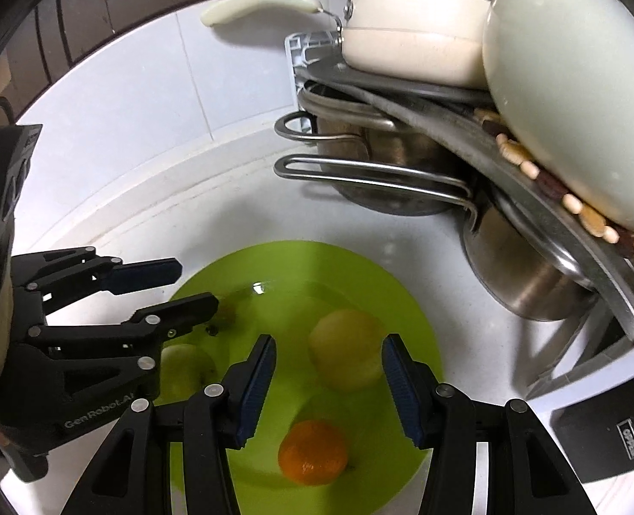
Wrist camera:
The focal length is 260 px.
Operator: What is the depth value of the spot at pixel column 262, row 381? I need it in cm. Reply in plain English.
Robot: The spot at pixel column 262, row 381 sits 9.4 cm from the camera.
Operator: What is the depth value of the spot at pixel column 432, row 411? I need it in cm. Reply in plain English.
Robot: The spot at pixel column 432, row 411 sits 6.1 cm from the camera.
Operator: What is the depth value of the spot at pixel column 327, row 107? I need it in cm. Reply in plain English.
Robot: The spot at pixel column 327, row 107 sits 19.1 cm from the camera.
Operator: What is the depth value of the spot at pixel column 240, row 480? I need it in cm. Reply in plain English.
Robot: The spot at pixel column 240, row 480 sits 11.8 cm from the camera.
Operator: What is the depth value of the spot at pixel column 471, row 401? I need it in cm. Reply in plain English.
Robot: The spot at pixel column 471, row 401 sits 5.9 cm from the camera.
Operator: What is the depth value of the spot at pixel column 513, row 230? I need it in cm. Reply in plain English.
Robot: The spot at pixel column 513, row 230 sits 14.2 cm from the camera.
